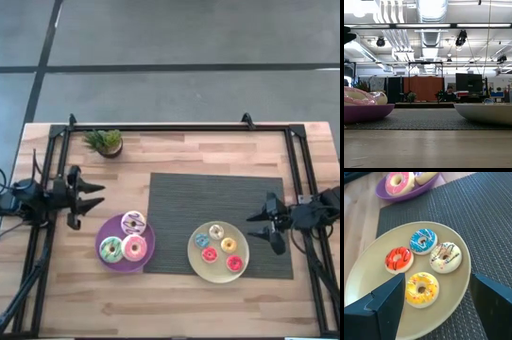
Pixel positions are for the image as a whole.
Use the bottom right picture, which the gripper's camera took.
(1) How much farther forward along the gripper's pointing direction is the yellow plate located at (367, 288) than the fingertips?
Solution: For the fingertips to be even with the yellow plate located at (367, 288), the arm must advance 11.8 centimeters.
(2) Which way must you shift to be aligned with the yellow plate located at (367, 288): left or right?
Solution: Relative to the end effector, the yellow plate located at (367, 288) falls on the left.
